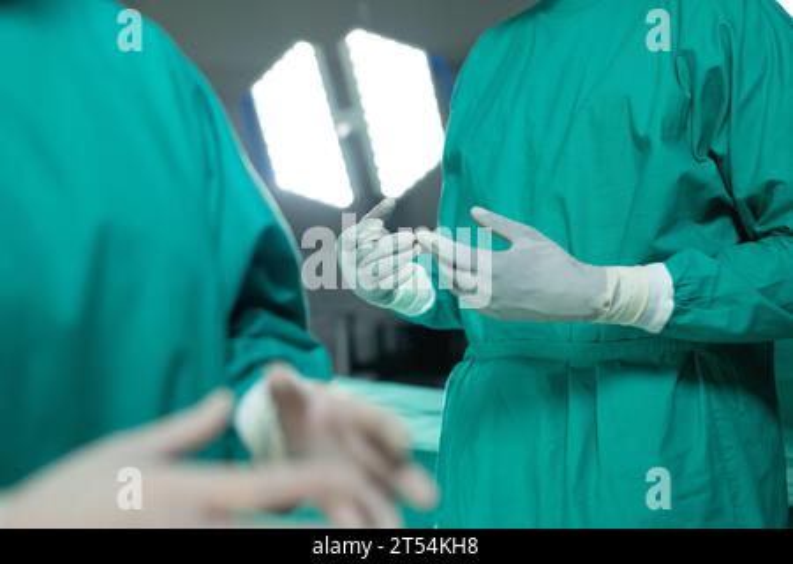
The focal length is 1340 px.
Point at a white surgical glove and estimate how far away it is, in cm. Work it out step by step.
Pixel: (548, 281)
Edge pixels: (420, 244), (672, 307)
Span in the image = sqrt((672 - 420)**2 + (307 - 244)**2) = 260 px
Physical span ~ 26.2 cm
Distance from the camera = focal length * physical span / span in the image = 1340 * 26.2 / 260 = 135.0 cm
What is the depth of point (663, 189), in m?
1.375
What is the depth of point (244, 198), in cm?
118.3
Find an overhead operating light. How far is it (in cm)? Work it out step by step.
Pixel: (397, 110)
Edge pixels: (379, 36), (415, 184)
Span in the image = sqrt((415 - 379)**2 + (184 - 36)**2) = 152 px
Physical span ~ 34.1 cm
Distance from the camera = focal length * physical span / span in the image = 1340 * 34.1 / 152 = 300.6 cm
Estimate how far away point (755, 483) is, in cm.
139.1
